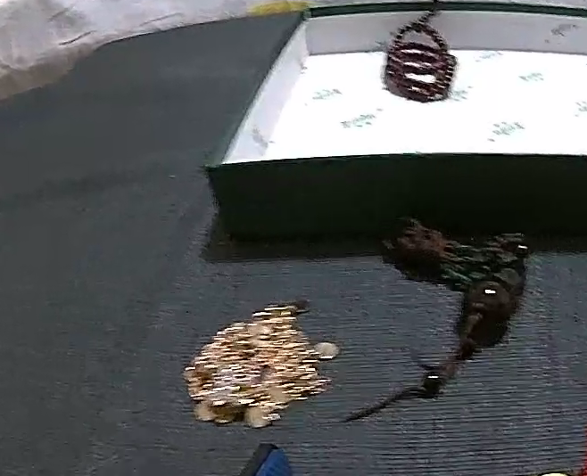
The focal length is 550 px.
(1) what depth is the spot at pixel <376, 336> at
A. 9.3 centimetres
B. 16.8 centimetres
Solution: B.
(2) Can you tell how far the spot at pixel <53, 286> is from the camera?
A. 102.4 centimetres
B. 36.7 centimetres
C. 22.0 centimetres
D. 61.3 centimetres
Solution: C.
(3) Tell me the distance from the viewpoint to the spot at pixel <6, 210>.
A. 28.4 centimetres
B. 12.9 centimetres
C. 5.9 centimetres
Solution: A.
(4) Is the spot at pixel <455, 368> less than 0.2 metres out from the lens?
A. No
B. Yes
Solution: B.
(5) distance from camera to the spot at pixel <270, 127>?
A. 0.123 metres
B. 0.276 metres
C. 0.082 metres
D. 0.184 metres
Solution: B.
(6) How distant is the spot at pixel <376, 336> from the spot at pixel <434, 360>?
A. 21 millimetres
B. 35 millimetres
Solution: A.
